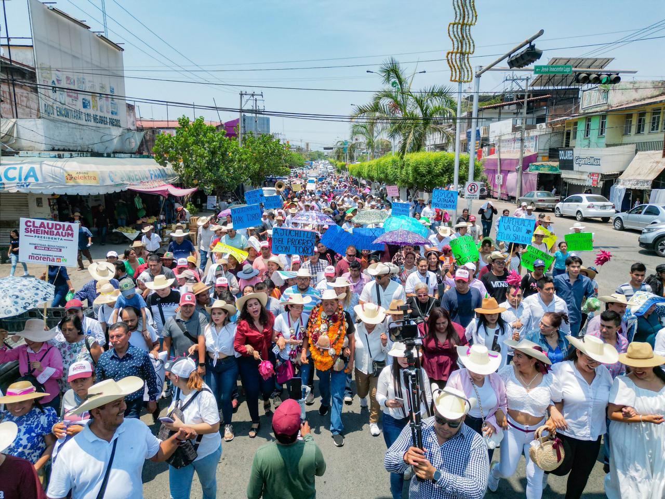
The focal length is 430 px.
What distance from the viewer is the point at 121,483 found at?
2.59 m

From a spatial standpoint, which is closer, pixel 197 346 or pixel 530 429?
pixel 530 429

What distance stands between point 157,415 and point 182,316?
4.05 feet

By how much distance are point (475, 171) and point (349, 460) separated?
20.0 m

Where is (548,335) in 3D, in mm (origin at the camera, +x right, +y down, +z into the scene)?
(2236, 885, 4473)

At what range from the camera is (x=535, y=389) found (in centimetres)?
358

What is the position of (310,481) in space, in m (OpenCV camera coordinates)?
(-0.14, 1.49, 2.77)

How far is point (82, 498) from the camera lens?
8.25 ft

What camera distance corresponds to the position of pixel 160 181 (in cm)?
2280

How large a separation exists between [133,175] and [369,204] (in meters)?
10.8

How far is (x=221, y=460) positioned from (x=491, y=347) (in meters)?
3.17

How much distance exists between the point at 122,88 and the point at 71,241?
1020 inches

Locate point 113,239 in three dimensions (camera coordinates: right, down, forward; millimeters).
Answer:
(-9739, -427, 19203)

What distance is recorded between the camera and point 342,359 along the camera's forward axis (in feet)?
16.3

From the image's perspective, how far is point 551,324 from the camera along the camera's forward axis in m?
4.39

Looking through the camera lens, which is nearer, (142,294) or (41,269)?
(142,294)

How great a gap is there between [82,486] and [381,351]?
10.4 feet

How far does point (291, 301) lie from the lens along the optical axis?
532 cm

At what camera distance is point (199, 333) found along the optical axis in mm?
5008

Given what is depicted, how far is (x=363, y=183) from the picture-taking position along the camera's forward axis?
5303 cm

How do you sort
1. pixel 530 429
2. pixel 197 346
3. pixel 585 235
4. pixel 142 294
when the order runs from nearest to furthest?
pixel 530 429
pixel 197 346
pixel 142 294
pixel 585 235

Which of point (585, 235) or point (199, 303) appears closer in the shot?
point (199, 303)

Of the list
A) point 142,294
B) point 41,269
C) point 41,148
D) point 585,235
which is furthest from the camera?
point 41,148
